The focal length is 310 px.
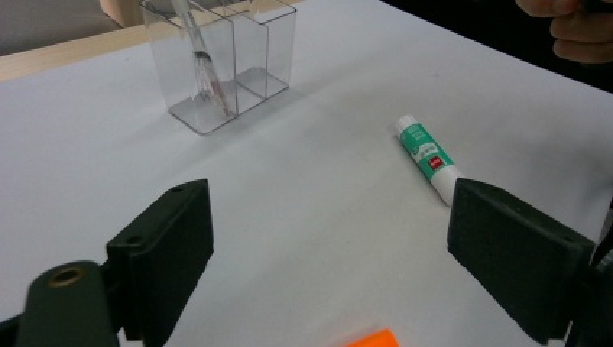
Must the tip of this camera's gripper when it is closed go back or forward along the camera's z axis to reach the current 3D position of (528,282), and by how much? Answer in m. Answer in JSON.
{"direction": "back", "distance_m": 0.043}

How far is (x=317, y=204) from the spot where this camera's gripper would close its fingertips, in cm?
14.2

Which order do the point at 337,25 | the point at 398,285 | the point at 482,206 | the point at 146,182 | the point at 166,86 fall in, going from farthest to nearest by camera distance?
1. the point at 337,25
2. the point at 166,86
3. the point at 146,182
4. the point at 398,285
5. the point at 482,206

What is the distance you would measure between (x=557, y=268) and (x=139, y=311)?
0.282 feet

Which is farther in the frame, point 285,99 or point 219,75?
point 285,99

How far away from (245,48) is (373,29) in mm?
305

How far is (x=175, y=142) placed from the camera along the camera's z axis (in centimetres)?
28.4

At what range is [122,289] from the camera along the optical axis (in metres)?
0.063

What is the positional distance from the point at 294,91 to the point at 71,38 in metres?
1.928

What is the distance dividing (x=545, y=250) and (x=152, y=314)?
3.30 inches

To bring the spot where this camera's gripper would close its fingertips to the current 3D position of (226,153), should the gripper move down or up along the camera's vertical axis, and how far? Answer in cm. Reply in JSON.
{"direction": "up", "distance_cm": 2.5}

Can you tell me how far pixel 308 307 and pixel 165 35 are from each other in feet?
0.730

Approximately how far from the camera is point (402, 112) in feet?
1.166

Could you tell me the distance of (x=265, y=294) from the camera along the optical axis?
20.1 centimetres

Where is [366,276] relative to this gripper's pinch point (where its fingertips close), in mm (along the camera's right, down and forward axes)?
(32, 64, 104)

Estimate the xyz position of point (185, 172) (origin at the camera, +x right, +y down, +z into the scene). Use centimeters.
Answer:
(-10.1, -0.1, 26.2)

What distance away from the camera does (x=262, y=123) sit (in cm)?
31.5

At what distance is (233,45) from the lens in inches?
10.24

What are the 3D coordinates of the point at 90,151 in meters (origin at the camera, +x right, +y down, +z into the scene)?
(-0.184, -0.019, 0.266)

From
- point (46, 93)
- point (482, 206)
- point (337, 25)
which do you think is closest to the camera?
point (482, 206)

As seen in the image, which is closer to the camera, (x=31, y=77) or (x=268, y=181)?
(x=268, y=181)

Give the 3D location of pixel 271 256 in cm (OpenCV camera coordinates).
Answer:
(-2.5, 5.8, 21.9)

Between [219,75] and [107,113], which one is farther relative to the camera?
[107,113]

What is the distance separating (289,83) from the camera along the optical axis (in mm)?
361

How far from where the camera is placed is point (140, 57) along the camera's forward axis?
1.222ft

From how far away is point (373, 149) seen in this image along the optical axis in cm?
30.7

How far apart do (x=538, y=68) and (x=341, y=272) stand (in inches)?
18.45
